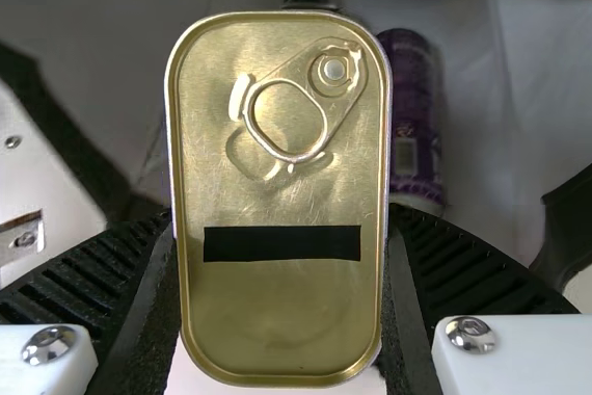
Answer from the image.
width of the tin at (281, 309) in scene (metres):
0.051
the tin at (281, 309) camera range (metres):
0.103
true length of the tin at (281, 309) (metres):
0.092
